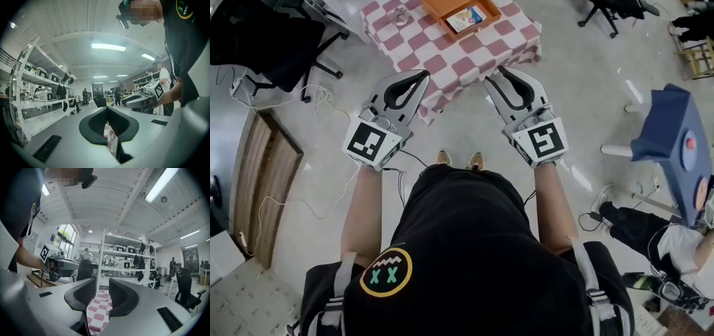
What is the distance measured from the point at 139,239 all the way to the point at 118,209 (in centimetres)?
549.4

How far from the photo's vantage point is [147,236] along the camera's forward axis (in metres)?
2.101

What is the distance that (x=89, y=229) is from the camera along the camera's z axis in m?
5.863

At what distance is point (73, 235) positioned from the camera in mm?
5555

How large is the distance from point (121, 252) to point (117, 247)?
23.9 centimetres

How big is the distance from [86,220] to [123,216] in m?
1.394

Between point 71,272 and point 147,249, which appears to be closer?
point 71,272

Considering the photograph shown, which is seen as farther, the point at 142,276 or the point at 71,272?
the point at 142,276

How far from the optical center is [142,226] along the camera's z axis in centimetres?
193.3

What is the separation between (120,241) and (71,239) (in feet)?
18.987

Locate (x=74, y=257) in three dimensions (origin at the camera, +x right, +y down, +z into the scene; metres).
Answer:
(-3.747, 0.646, 5.623)

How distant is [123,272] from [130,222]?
11.111 feet

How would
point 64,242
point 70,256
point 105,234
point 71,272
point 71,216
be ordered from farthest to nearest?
point 70,256 → point 64,242 → point 71,216 → point 105,234 → point 71,272

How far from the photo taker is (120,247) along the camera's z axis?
141.3cm

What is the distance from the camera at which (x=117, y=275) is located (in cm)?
359.5

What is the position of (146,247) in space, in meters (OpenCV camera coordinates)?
(1.670, -0.170, 1.728)

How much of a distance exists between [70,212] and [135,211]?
2.300 metres

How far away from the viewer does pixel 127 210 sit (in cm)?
123.1

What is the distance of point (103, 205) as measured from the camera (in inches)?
52.33

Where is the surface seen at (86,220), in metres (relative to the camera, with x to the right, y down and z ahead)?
(-0.771, -1.313, 1.823)

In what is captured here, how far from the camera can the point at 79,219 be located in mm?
1780

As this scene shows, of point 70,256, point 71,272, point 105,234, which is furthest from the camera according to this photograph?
point 70,256

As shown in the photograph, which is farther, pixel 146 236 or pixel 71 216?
pixel 146 236
